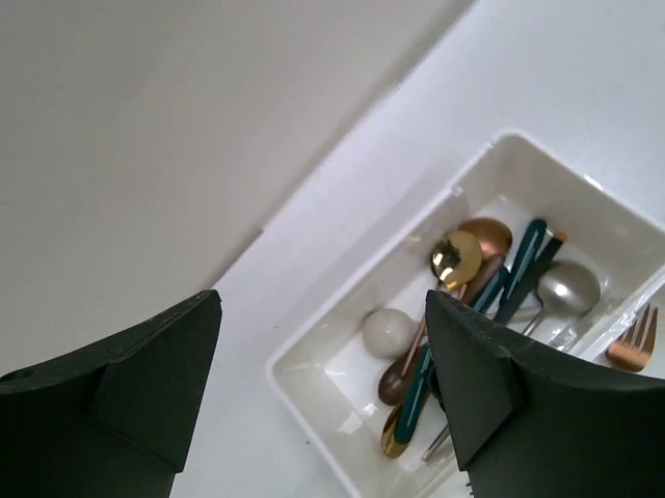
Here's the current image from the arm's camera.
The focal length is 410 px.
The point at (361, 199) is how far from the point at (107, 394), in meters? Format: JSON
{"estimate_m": 0.364}
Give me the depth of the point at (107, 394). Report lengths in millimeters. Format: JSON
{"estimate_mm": 78}
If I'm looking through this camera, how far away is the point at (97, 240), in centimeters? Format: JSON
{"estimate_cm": 31.5}
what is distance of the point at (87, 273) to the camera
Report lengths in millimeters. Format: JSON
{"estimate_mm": 329}
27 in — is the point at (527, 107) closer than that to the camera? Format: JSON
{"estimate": true}
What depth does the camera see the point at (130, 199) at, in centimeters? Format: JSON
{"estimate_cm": 31.3}
